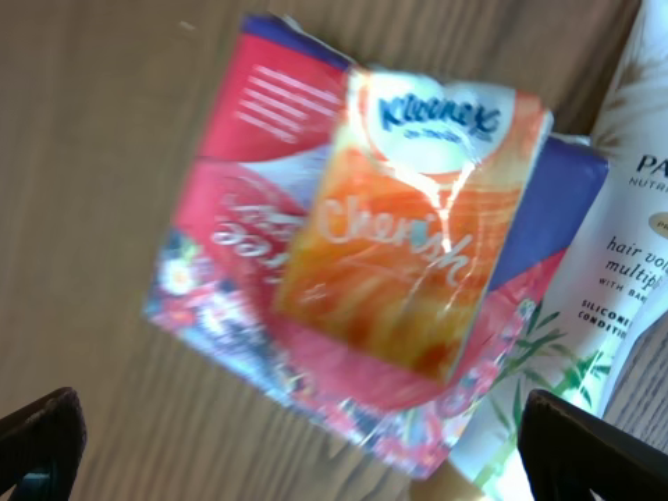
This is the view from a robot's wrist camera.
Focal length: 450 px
the Kleenex pack @ (407, 244) distance from fingertips (inches): 2.2
side shift to align with the white Pantene tube @ (657, 195) (inches; positive means left): -4.3
fingertips to the white Pantene tube @ (657, 195) along approach axis (inches): 2.3
Camera frame vertical offset sign from the tool axis for the white Pantene tube @ (657, 195): up
